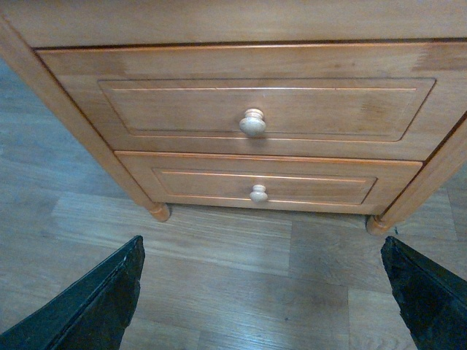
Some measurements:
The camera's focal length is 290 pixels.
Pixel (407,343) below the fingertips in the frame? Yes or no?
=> Yes.
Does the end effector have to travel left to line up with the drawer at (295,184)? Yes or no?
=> no
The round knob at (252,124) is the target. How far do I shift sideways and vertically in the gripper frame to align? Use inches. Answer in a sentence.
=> Move the gripper 0.3 inches to the right and 0.8 inches down.
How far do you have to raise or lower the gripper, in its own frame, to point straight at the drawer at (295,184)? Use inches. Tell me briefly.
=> You'd move 5.2 inches down.
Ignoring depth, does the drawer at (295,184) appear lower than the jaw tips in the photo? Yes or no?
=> No.
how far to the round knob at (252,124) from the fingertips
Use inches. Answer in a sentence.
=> Right now, the round knob at (252,124) is 7.2 inches from the gripper tips.
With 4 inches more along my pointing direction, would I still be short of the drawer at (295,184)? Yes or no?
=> yes
